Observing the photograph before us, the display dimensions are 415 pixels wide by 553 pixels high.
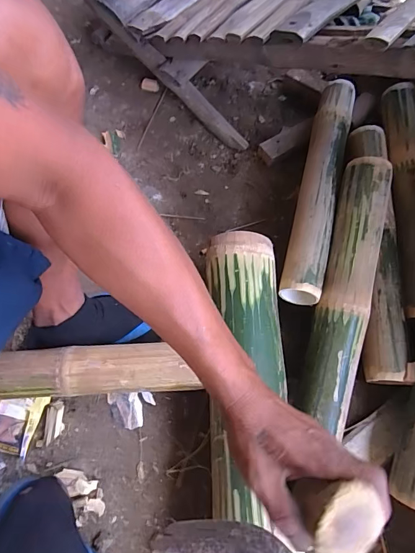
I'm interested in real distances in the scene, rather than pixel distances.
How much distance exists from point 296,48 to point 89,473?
2.253ft

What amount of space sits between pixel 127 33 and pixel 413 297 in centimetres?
74.8

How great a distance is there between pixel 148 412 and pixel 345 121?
2.057 feet

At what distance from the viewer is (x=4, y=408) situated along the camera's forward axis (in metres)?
0.562

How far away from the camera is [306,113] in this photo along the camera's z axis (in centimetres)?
79.4

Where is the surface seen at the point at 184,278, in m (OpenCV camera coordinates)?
(-0.018, 0.001, 0.288)

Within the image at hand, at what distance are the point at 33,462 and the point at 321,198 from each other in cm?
61.3

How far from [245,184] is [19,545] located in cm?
66.6

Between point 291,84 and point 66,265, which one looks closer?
point 66,265

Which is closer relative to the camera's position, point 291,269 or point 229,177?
point 291,269

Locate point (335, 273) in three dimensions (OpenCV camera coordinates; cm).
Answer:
(20.2, -0.5, 57.8)

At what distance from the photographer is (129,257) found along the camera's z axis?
0.890 ft

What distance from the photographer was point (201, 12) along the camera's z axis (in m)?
0.684

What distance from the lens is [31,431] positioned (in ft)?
1.864

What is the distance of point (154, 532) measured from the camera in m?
0.543

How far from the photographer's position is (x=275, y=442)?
289 millimetres

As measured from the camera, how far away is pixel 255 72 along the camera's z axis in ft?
2.882

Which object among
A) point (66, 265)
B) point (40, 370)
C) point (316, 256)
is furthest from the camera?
point (316, 256)

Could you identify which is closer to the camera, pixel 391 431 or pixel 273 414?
pixel 273 414

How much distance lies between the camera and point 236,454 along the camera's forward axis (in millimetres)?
299

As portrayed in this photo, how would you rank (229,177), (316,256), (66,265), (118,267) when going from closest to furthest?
1. (118,267)
2. (66,265)
3. (316,256)
4. (229,177)

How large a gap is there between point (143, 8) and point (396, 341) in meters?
0.791

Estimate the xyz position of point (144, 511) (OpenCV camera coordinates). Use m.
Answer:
(-0.091, 0.340, 0.550)
